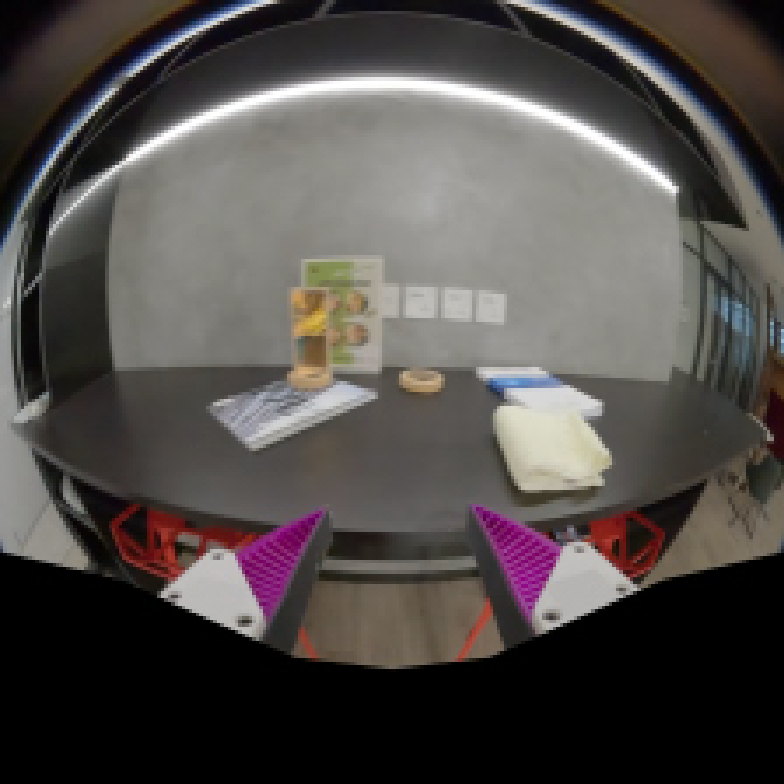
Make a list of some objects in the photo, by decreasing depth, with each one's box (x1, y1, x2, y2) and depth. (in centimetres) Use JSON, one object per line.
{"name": "magazine", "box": [301, 256, 385, 374], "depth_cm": 74.0}
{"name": "blue and white book", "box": [476, 368, 602, 420], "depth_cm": 70.8}
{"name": "round wooden object", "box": [399, 371, 444, 396], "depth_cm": 69.8}
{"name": "round wooden object", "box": [287, 368, 332, 392], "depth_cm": 66.6}
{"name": "magazine", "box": [504, 385, 602, 420], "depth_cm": 63.1}
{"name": "red metal chair", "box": [584, 511, 665, 581], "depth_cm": 57.3}
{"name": "magazine", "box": [206, 382, 378, 452], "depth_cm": 54.1}
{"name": "cream folded cloth", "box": [494, 406, 612, 494], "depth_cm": 40.4}

